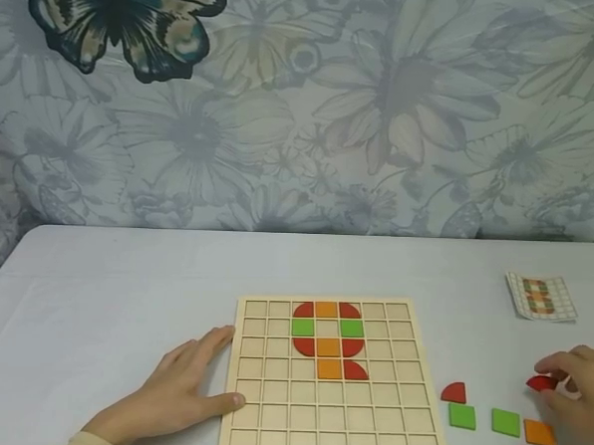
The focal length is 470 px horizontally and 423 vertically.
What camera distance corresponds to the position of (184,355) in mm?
523

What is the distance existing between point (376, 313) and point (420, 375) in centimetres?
9.8

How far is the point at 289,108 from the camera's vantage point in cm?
58.6

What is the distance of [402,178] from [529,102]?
7.05 inches

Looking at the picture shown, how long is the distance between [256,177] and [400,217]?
21.8 cm

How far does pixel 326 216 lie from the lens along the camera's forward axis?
0.721 metres

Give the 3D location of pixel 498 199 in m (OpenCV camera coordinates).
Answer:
(0.283, -0.036, 0.667)

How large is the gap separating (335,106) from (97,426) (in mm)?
464

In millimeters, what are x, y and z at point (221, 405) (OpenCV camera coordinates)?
(-77, 208, 471)

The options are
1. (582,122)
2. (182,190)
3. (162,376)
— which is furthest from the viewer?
(182,190)

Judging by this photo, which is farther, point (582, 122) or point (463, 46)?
point (582, 122)

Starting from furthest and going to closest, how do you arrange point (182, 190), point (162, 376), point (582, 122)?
1. point (182, 190)
2. point (582, 122)
3. point (162, 376)

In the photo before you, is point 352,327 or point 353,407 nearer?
point 353,407

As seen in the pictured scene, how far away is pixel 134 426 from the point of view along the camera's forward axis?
0.400 metres

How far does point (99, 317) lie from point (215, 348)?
16.7 cm

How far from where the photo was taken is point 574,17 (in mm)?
451

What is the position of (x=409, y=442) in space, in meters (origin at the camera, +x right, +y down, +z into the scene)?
(0.110, 0.240, 0.460)

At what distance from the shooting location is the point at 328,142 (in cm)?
62.5

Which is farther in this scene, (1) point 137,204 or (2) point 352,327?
(1) point 137,204

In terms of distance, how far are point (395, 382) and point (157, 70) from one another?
1.530ft

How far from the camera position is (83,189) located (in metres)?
0.662

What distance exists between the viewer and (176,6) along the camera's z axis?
18.70 inches

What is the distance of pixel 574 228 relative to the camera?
723mm
